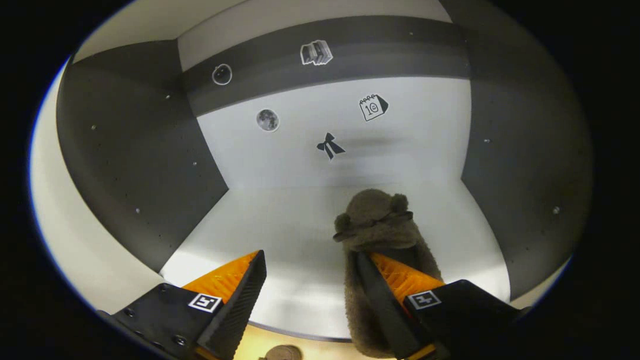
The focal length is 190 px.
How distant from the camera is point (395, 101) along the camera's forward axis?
0.233 m

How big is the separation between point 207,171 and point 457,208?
0.458 m

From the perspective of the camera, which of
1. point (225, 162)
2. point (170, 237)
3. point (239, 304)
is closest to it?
point (239, 304)

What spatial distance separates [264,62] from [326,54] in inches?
3.75

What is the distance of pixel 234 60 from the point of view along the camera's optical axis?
0.733ft

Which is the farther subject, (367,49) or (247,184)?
(247,184)

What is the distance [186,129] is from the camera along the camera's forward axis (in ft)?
0.912

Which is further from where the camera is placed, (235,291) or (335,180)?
(335,180)

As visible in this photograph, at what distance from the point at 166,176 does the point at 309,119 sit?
0.261m

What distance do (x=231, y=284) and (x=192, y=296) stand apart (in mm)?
30

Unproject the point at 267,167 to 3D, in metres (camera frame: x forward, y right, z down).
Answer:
(0.342, -0.097, -0.027)

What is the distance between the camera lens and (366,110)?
249mm

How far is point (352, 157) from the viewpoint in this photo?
298mm

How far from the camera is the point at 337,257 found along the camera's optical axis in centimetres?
20.5

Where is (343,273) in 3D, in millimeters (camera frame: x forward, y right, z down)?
(184, 27, 117)

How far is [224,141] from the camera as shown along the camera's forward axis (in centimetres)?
32.3

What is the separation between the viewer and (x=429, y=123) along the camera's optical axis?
0.783 feet
